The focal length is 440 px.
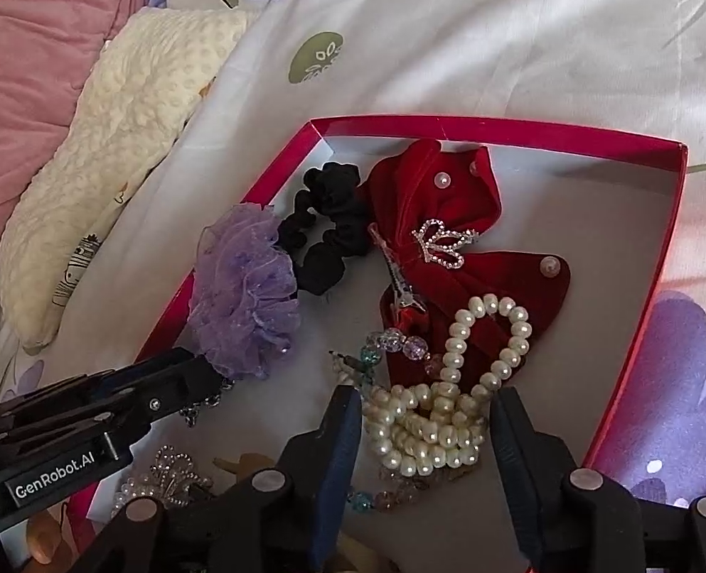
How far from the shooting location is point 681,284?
121mm

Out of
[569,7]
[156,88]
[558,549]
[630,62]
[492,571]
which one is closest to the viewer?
[558,549]

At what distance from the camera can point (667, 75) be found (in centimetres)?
15.2

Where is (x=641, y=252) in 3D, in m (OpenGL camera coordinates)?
(0.099, 0.012, -0.128)

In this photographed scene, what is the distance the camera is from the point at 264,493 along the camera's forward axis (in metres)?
0.08

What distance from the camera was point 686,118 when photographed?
14.2 cm

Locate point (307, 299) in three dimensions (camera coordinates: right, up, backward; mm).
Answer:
(-22, -6, -208)

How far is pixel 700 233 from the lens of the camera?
0.13m

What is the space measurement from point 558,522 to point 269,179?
0.23m

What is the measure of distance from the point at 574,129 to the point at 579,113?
0.129 feet

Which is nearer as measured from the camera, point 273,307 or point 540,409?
point 540,409

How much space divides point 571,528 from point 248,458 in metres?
0.12

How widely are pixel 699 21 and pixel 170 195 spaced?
392 mm

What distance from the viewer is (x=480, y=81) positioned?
0.705 ft

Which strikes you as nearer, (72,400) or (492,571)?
(492,571)

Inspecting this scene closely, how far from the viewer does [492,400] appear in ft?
0.36

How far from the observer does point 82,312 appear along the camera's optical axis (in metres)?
0.34

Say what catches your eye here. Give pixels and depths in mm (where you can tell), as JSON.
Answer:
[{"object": "pearl bracelet", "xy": [453, 395]}, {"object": "purple scrunchie", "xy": [247, 295], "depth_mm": 166}, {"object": "red velvet bow", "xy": [468, 218], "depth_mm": 174}, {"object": "black scrunchie", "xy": [325, 224]}, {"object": "red box", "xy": [601, 272], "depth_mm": 136}]
